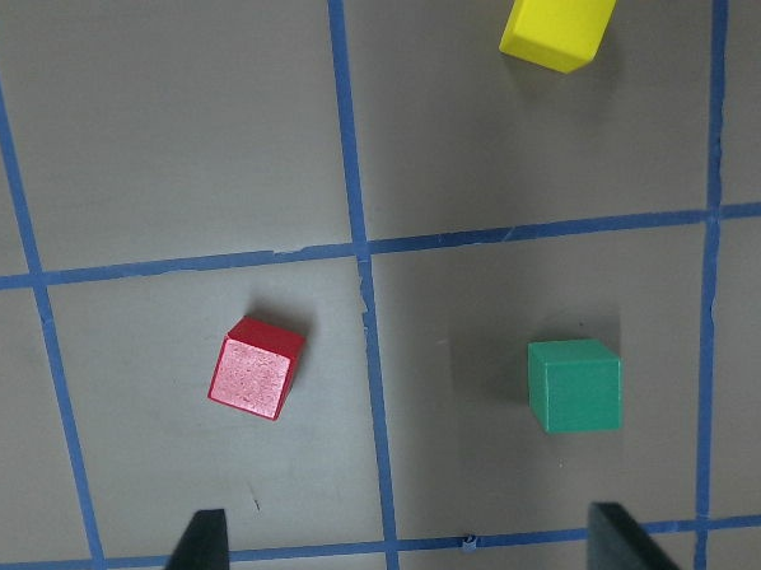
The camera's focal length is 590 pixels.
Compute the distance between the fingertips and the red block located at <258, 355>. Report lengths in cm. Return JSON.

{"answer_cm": 24}

